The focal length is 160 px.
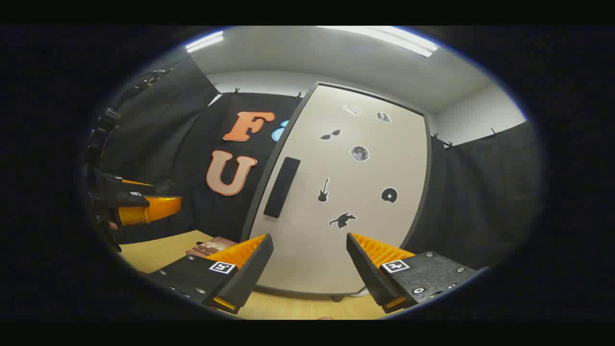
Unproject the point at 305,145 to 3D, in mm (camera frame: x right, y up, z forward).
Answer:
(-6, 81, 347)

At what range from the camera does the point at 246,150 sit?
0.892 meters

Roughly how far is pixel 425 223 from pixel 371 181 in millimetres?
1070

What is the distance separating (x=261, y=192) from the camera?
32.5 centimetres

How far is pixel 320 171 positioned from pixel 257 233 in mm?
207

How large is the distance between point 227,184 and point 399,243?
0.919 meters

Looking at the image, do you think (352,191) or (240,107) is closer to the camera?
(352,191)

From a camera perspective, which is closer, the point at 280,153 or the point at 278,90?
the point at 280,153

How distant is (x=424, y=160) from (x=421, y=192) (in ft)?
0.338

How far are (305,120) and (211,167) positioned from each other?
81.3cm

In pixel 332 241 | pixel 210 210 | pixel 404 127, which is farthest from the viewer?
pixel 210 210

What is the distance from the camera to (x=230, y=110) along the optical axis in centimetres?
95.9

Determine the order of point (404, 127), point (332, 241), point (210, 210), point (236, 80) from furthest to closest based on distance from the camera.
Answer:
point (236, 80), point (210, 210), point (404, 127), point (332, 241)

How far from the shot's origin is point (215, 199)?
84.4cm

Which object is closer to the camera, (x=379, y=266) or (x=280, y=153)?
(x=379, y=266)

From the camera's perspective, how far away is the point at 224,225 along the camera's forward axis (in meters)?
0.820

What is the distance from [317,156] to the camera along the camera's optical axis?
0.338m

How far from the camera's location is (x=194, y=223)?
81.1 cm

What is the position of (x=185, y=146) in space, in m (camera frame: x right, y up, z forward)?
(-0.886, 0.249, 0.814)

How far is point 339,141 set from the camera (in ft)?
1.146

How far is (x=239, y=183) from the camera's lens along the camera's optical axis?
84.9cm

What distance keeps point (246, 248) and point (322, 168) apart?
25.3 centimetres

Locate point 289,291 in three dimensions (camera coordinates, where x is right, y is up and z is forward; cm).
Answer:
(-4.6, -32.4, 27.5)
